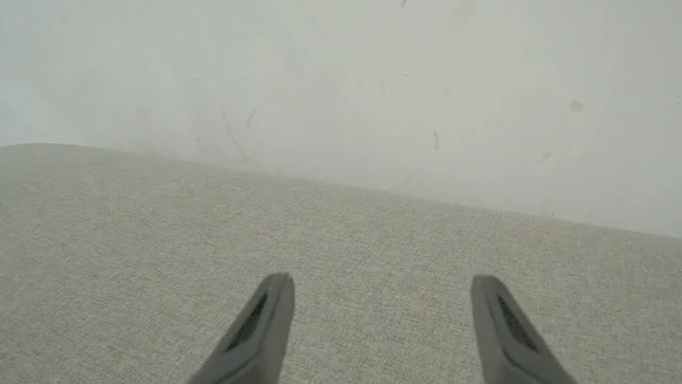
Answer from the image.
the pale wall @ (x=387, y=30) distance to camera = 17.1 inches
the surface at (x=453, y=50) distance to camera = 16.3 inches
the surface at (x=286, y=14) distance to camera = 18.8 inches
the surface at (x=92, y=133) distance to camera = 29.1 inches
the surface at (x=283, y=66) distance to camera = 20.2 inches
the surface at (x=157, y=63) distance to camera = 23.5 inches
